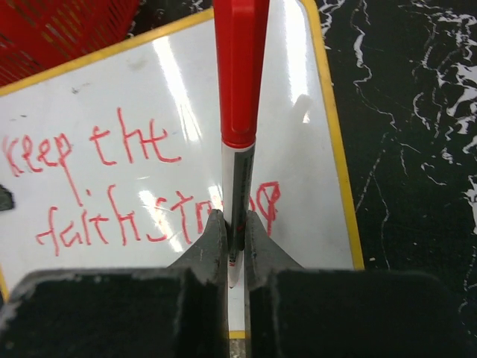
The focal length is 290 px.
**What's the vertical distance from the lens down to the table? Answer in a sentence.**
The camera is at 237 millimetres.

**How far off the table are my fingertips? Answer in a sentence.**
I'd estimate 105 millimetres.

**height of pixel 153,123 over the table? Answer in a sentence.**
Its height is 116 millimetres.

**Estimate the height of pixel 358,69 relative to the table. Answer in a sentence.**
It's 0 millimetres up.

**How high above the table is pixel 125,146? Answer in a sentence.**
Its height is 110 millimetres.

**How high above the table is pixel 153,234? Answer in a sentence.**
It's 74 millimetres up.

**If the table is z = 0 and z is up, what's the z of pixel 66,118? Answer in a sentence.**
Its height is 127 millimetres.

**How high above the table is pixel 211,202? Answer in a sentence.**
It's 84 millimetres up.

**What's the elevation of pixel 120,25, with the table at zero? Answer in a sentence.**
Its height is 21 millimetres.

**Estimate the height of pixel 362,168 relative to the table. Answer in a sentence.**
It's 0 millimetres up.

